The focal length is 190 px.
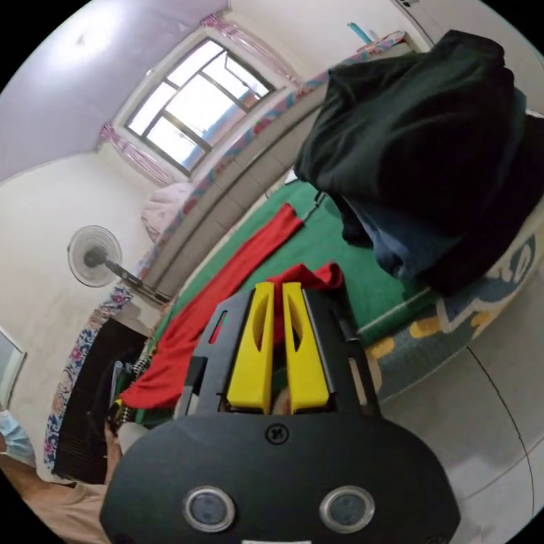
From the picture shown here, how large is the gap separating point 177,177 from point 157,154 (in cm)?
67.7

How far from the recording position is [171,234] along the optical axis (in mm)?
1685

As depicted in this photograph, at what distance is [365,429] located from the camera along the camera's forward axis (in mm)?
39

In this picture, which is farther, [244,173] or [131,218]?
[131,218]

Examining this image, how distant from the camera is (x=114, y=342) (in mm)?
1357

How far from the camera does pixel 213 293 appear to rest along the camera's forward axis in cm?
72.5

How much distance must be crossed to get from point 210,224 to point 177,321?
1.052 metres

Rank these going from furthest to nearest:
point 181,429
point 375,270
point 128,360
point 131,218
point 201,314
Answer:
1. point 131,218
2. point 128,360
3. point 201,314
4. point 375,270
5. point 181,429

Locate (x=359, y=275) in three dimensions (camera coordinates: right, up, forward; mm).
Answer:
(146, -4, 304)

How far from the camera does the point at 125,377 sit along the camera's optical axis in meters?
0.838

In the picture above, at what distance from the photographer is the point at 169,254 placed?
1795 mm

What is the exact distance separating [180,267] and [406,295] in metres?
2.023

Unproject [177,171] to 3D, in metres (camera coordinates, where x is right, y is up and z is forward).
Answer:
(-1.833, 1.955, 3.275)

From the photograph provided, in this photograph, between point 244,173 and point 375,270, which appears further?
point 244,173

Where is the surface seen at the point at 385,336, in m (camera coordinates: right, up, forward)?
(0.151, -0.084, 0.221)

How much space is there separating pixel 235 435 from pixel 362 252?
1.137ft

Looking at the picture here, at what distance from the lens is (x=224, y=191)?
1542 millimetres

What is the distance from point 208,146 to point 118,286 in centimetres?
288.7

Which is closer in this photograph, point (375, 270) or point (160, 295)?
point (375, 270)

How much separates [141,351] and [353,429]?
2056 mm

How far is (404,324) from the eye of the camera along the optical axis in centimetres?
21.0

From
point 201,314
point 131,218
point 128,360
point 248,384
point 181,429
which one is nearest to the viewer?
point 181,429

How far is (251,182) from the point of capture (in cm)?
153.0
